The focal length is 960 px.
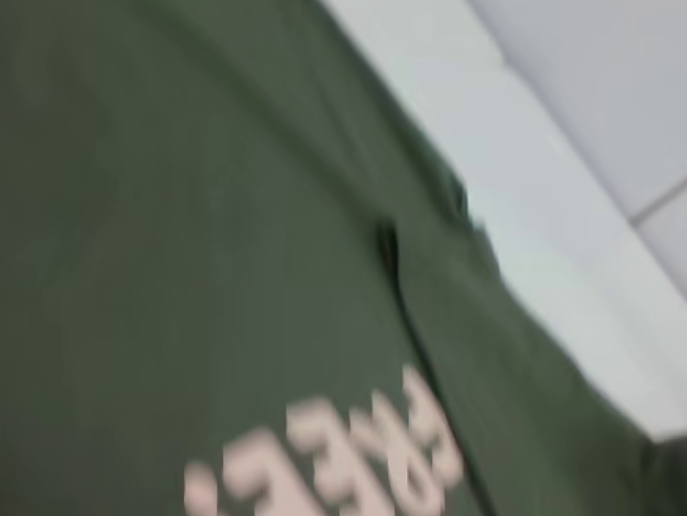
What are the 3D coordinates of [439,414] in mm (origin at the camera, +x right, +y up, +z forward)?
(43, -71, 433)

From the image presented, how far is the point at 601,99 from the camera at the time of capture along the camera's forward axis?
87.6 cm

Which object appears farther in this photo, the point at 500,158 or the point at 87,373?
the point at 500,158

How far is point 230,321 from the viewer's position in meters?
0.366

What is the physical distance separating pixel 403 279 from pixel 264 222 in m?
0.086

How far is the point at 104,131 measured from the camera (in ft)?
1.254

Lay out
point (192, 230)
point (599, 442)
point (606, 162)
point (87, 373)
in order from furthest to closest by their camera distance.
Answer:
1. point (606, 162)
2. point (599, 442)
3. point (192, 230)
4. point (87, 373)

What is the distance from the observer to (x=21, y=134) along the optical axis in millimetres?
345

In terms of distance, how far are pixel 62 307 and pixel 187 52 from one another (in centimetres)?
19.7

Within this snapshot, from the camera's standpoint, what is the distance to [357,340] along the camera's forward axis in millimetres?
421

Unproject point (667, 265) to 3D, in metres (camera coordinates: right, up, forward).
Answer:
(0.280, -0.006, 0.851)

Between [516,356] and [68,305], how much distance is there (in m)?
0.263

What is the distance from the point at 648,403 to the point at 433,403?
25.2 centimetres

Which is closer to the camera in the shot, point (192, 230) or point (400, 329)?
point (192, 230)

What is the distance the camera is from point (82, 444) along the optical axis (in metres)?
0.282

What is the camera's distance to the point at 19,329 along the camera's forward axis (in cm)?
29.1

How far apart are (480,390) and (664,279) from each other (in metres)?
0.420

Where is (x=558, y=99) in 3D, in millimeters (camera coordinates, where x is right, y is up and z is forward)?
(197, 145, 896)

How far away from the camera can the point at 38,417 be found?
27.6 centimetres

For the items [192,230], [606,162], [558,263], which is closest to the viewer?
[192,230]

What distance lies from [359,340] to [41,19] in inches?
7.54

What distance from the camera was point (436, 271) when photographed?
48.9cm

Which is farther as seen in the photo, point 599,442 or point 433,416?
point 599,442
